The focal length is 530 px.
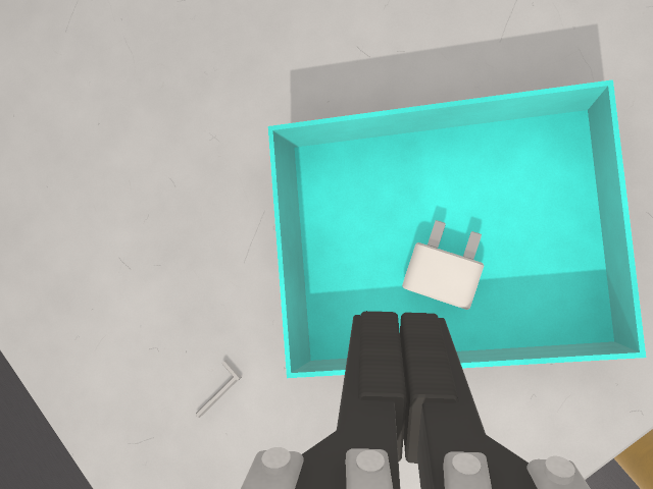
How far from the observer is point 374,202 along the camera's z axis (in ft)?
1.082

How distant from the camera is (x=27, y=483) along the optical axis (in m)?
1.405

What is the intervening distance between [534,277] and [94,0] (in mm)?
355

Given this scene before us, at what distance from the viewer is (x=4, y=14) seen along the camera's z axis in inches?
15.89

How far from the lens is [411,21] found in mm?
333

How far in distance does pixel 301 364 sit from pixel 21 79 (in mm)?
290

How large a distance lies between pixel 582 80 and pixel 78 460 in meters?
0.409

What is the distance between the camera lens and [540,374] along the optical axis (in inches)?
11.98

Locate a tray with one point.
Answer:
[466,181]

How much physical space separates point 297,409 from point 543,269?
175 mm

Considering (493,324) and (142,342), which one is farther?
(142,342)

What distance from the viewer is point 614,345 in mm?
279

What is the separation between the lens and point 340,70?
1.124 ft

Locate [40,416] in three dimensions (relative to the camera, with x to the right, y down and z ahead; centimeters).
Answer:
(-72.7, 43.9, 140.6)

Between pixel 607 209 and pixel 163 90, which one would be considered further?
pixel 163 90

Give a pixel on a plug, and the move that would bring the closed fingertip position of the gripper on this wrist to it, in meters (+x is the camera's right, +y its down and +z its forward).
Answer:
[444,270], offset (0.050, -0.010, 0.166)

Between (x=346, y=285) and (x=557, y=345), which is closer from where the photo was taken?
(x=557, y=345)

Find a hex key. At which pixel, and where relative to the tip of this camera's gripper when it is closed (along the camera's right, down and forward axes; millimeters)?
[221,389], offset (-85, 69, 210)

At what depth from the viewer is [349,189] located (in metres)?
0.334

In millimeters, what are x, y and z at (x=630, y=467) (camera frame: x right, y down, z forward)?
(471, 346, 789)
